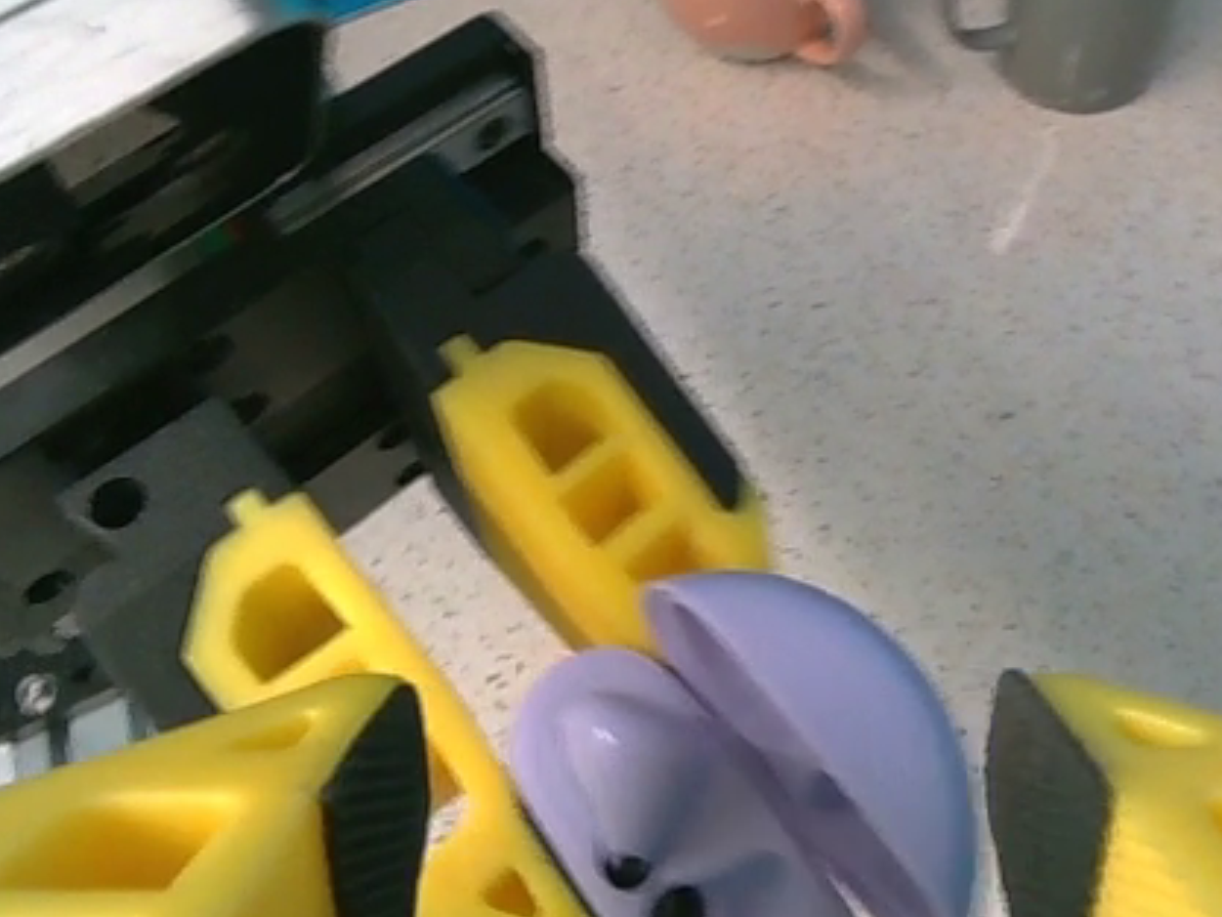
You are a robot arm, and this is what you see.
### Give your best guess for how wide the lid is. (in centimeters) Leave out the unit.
2.0

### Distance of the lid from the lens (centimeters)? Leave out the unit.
11.1

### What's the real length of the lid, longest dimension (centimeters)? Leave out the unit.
3.9

